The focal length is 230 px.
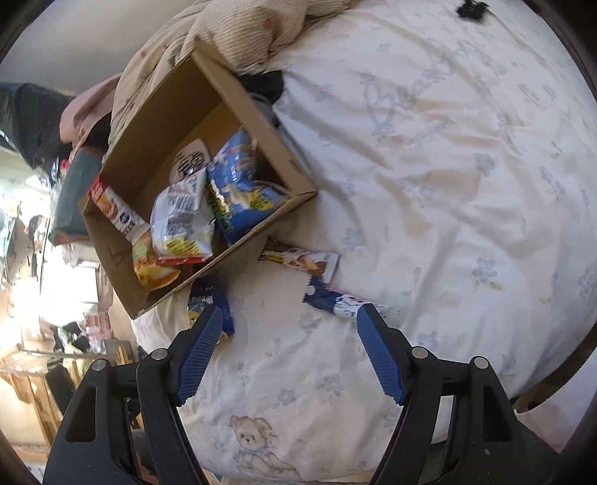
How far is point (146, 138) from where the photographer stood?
21.8 cm

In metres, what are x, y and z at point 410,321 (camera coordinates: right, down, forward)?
(0.099, 0.060, 0.162)

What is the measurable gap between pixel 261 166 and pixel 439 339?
0.697ft

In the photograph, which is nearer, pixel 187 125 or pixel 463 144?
pixel 463 144

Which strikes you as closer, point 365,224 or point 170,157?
point 365,224

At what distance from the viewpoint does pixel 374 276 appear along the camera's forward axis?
18.7 cm

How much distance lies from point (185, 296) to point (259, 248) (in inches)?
6.00

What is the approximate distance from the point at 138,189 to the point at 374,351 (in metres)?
0.381

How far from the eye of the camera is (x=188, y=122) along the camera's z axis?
0.804ft

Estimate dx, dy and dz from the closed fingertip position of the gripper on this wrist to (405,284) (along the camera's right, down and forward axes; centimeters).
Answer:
(9.4, -0.7, 4.1)

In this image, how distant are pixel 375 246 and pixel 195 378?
0.170 meters

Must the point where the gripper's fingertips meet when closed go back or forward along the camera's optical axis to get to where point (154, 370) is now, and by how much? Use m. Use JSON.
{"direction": "back", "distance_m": 0.066}

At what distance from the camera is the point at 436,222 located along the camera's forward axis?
15.9 centimetres

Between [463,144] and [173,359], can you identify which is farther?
[463,144]

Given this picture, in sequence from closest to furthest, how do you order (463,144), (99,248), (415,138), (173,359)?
(173,359) → (463,144) → (415,138) → (99,248)

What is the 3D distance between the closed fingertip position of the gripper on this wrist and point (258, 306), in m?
0.128

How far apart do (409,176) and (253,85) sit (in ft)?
0.898

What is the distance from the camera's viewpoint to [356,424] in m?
0.163

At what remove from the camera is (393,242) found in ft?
0.595

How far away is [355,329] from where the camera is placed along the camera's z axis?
7.41 inches

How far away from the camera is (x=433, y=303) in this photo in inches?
6.11

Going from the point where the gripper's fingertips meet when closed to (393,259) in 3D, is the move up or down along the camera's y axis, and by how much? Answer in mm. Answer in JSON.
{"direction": "up", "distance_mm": 27}

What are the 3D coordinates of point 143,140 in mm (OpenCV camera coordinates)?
(-178, -132, 219)

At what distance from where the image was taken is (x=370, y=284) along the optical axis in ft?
0.619

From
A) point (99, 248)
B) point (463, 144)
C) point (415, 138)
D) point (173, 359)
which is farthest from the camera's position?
point (99, 248)

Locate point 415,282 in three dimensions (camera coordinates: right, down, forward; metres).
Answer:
(0.102, 0.028, 0.165)

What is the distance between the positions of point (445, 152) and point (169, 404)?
0.789ft
